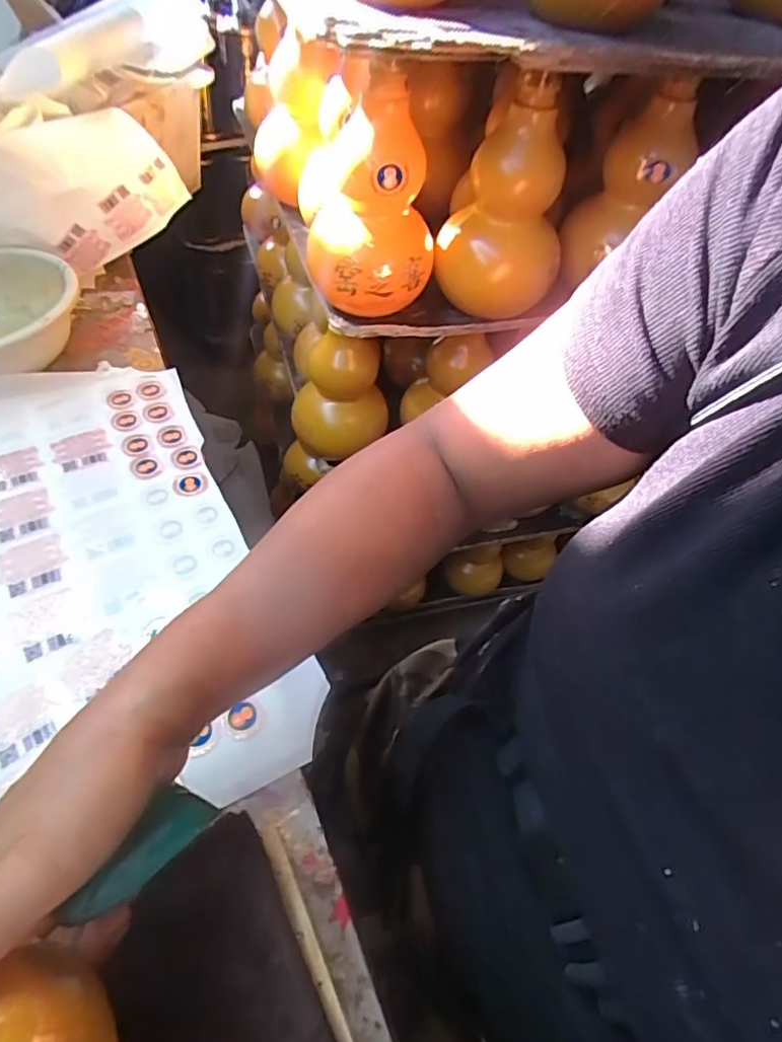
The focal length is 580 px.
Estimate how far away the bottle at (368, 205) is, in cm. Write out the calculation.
Edges: (380, 63), (378, 319)
True size ≈ 19.9 cm
Size in pixels = √((380 − 378)² + (319 − 63)²) = 256 px
Depth = focal length × true size ÷ size in pixels = 580 × 19.9 ÷ 256 = 45.1 cm
